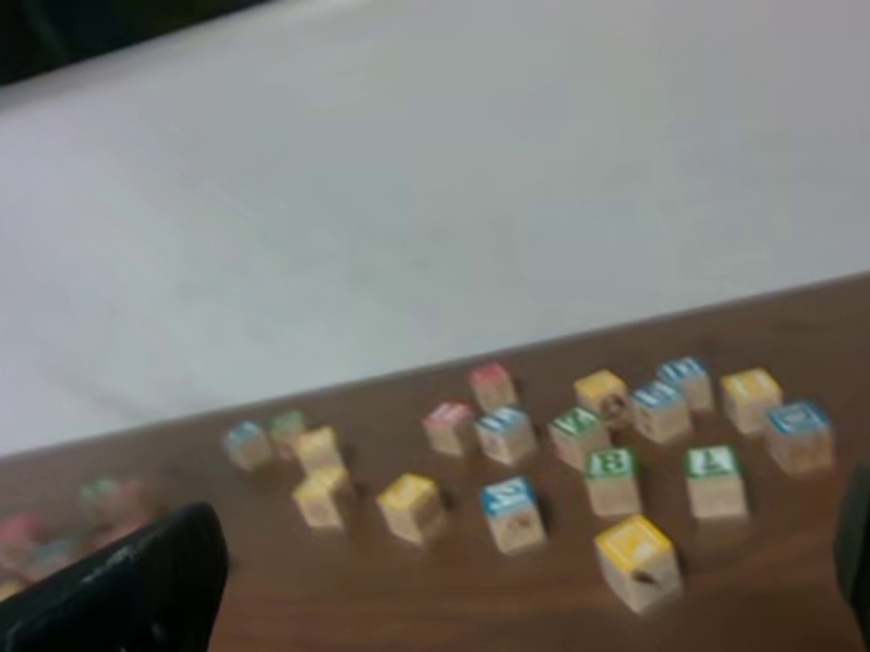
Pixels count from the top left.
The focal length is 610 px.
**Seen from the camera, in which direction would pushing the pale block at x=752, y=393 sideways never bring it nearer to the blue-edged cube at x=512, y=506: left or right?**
right

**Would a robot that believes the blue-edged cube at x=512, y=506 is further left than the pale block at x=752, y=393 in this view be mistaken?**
no

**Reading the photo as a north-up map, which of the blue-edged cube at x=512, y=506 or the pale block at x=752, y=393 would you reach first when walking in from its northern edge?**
the pale block

